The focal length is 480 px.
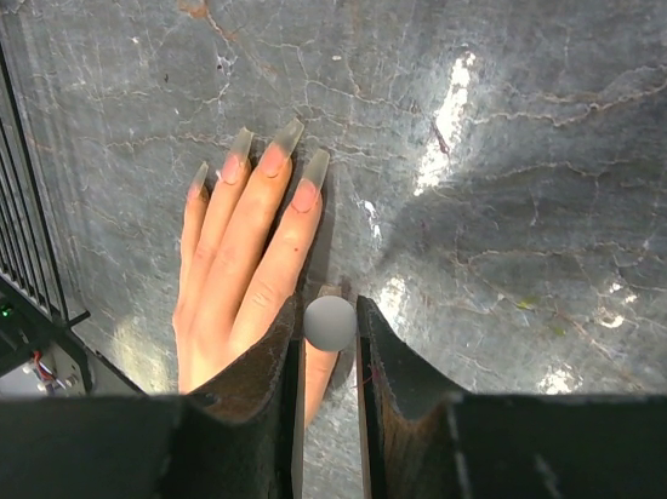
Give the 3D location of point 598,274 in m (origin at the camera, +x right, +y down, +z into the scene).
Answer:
(0.072, 0.007, 0.127)

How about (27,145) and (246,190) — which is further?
(27,145)

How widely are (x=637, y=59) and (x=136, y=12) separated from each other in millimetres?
177

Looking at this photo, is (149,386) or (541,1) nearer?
(541,1)

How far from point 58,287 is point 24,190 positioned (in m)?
0.073

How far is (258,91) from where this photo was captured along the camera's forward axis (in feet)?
0.552

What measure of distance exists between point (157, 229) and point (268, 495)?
0.690 ft

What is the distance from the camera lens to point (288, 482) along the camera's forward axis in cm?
7.4

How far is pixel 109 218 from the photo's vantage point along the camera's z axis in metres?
0.277

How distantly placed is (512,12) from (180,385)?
0.217 metres

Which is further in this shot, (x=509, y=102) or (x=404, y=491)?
(x=509, y=102)

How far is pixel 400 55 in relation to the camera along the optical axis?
13.2 centimetres

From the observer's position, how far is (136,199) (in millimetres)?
250

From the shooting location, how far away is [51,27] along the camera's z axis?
0.740 ft

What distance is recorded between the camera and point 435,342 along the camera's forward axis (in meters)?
0.172

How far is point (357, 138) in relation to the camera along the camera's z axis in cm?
15.3

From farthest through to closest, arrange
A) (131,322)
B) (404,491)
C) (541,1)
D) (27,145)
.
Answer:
1. (131,322)
2. (27,145)
3. (541,1)
4. (404,491)

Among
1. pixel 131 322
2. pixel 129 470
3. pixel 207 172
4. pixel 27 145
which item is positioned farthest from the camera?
pixel 131 322

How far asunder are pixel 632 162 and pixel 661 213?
0.014 meters

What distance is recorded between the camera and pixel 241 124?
0.592 ft

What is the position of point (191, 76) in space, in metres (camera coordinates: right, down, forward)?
(-0.056, -0.068, 0.185)

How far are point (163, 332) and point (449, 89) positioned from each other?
244 mm

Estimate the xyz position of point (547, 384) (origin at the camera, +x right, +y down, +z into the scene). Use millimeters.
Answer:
(69, 44, 153)
